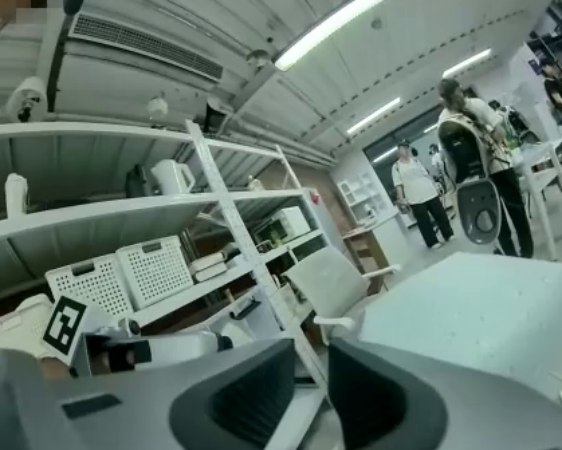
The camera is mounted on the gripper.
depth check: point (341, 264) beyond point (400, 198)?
no
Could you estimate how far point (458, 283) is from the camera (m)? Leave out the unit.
0.43
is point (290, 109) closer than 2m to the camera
no
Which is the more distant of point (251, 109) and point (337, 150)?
point (337, 150)
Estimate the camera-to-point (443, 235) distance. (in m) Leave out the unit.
2.34
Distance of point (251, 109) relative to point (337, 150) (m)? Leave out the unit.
2.91
